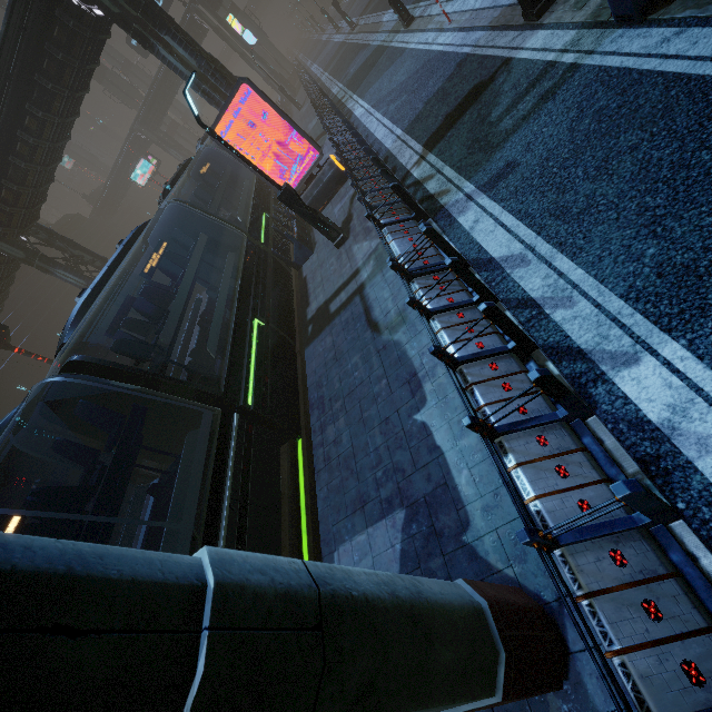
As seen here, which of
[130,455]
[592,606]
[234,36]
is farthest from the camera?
[234,36]

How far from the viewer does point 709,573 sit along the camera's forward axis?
296cm

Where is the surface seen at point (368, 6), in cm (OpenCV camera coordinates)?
(109, -2988, 3041)

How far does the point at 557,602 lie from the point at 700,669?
1223mm

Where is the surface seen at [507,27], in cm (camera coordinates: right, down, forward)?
(425, -920, 996)

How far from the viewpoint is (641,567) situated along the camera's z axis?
2.98m

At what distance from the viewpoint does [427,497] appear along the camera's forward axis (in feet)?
17.4

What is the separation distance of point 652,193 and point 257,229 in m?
12.9

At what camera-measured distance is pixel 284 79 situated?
142ft

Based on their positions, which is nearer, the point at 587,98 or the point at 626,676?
the point at 626,676

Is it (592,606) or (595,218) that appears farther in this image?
(595,218)

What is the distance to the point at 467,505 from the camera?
15.7 ft

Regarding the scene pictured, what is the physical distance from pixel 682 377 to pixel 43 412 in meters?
9.95

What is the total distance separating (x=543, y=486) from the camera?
11.8ft

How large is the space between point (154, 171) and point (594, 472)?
45.0 metres

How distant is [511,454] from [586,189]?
448 centimetres

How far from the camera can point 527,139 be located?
7.17 metres

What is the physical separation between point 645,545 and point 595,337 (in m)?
2.41

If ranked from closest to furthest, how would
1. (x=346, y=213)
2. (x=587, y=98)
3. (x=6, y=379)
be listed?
(x=587, y=98) < (x=346, y=213) < (x=6, y=379)

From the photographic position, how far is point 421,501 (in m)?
5.35

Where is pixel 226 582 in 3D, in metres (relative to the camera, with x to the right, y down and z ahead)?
(-0.63, 1.10, 1.74)

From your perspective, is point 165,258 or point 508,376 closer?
point 508,376

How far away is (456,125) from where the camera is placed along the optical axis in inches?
380
